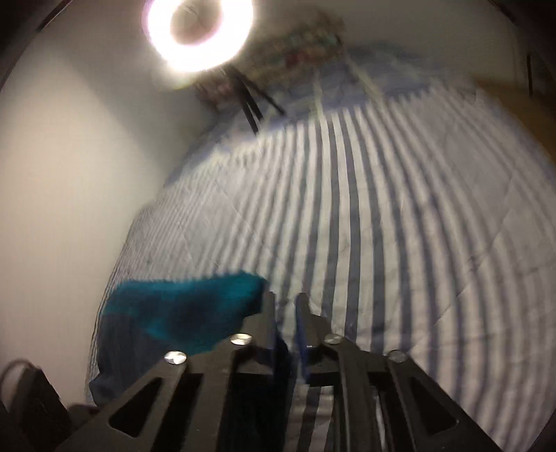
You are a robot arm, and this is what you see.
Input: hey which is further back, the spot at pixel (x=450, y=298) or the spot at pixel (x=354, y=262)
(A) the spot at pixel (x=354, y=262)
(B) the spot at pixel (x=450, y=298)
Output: (A) the spot at pixel (x=354, y=262)
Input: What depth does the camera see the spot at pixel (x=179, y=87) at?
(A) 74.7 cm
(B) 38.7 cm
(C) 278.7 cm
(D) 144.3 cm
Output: (A) 74.7 cm
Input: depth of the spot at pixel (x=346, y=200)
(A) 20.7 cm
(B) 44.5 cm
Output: (A) 20.7 cm
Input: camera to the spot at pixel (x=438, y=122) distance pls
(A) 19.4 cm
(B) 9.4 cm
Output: (A) 19.4 cm
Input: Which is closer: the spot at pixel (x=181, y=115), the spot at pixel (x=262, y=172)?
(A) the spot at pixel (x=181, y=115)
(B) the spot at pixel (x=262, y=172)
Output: (B) the spot at pixel (x=262, y=172)
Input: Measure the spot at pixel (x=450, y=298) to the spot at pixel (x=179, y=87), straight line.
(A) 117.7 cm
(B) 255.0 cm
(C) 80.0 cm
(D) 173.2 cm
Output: (A) 117.7 cm
